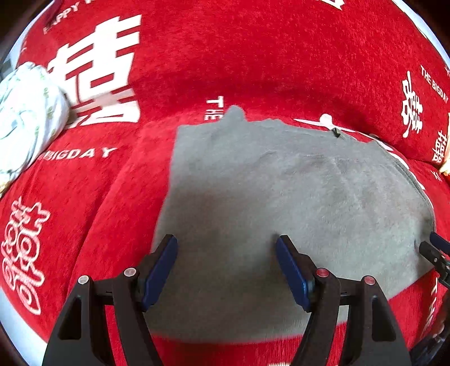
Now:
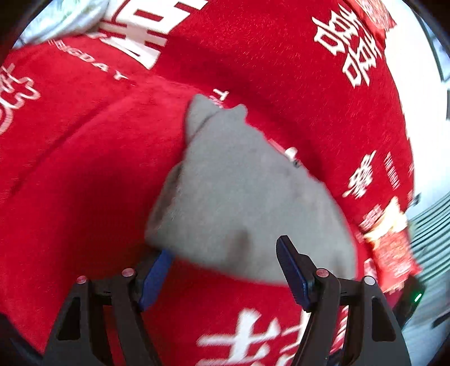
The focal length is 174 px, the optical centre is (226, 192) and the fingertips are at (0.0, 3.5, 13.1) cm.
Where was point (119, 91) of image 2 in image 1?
[113, 166]
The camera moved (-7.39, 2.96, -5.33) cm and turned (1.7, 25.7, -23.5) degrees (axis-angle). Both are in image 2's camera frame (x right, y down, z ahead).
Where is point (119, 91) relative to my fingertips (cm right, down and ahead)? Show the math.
Match in image 1: (113, 166)
Lens distortion: significant, but it mostly cancels in the depth
Corrected for the turn = (113, 166) rotated by (-1.7, -25.7, 23.5) degrees = (-16, 71)
Shift in x = -16 - 119 = -135 px
Pixels from centre = -16 - 226 = -242 px
Depth = (focal length * move right - pixels from centre * move ahead) / shift = (174 * (-7.39) - (-242) * (-5.33)) / (-135) = (-1285.86 - 1289.86) / (-135) = -2575.72 / (-135) = 19.1 cm
Right of the camera ~ -16.0 cm
Down from the camera ~ -15.1 cm
Offset = (right, down, depth) - fingertips = (-16.0, -15.1, 19.1) - (0.0, 3.5, 13.1) = (-16.0, -18.6, 6.0) cm
Between the fingers? no
